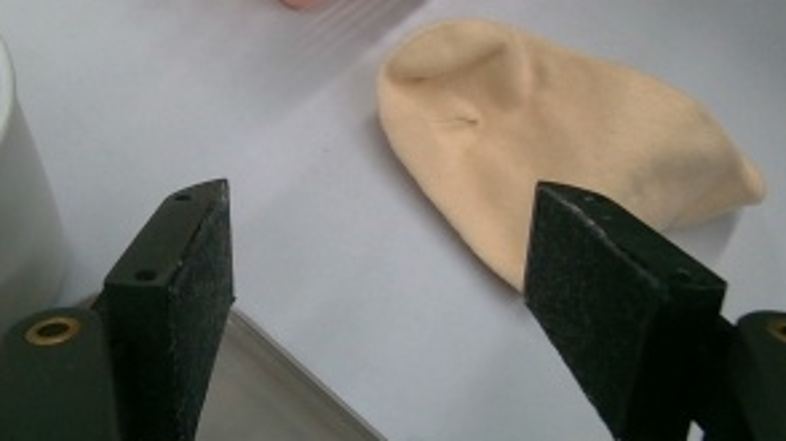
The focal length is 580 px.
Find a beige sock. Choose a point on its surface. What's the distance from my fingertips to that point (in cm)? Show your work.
Where the fingertips would meet: pixel (375, 226), depth ≈ 11.2 cm
Beige sock: pixel (509, 113), depth ≈ 21.0 cm
Ahead = object depth − fingertip depth = 21.0 − 11.2 = 9.8 cm
Right of the fingertips ≈ 5.8 cm
Down from the fingertips ≈ -3.9 cm
Total distance = √(ahead² + right² + down²) = √(9.8² + 5.8² + (-3.9)²) = 12.0 cm
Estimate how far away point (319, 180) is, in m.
0.198
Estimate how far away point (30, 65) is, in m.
0.199
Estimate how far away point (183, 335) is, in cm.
7.7
